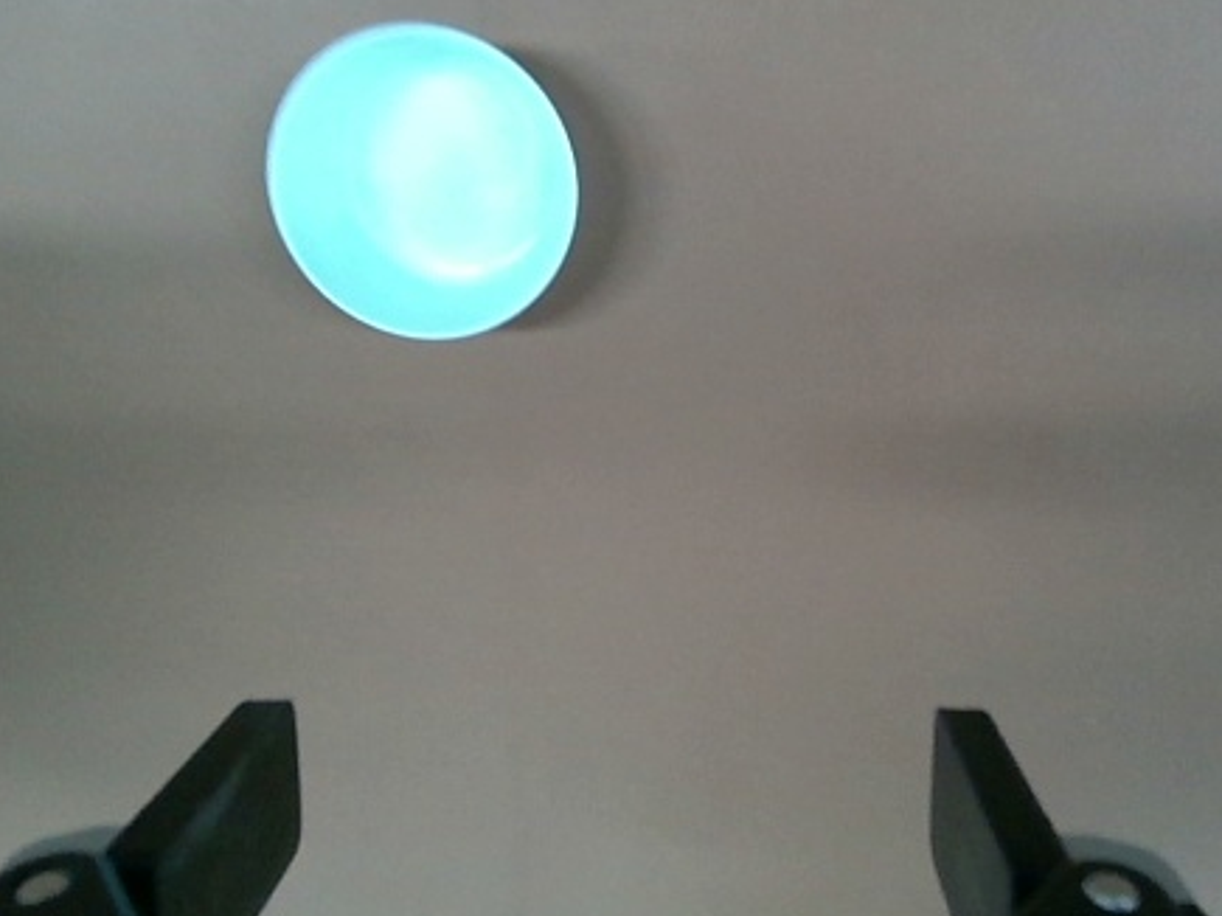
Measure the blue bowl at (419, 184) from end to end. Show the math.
Actual size ≈ 12.3 cm
Opposite edges: (422, 23), (422, 338)
Size in the image = 338 − 23 = 315 px
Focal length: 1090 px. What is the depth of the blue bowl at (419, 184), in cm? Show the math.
Distance = focal length × actual size / size in the image = 1090 × 12.3 / 315 = 42.6 cm
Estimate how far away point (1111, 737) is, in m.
0.51
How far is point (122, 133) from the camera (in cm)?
45.6
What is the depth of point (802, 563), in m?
0.49
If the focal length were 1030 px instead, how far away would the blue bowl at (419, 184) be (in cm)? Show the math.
Distance = focal length × actual size / size in the image = 1030 × 12.3 / 315 = 40.2 cm
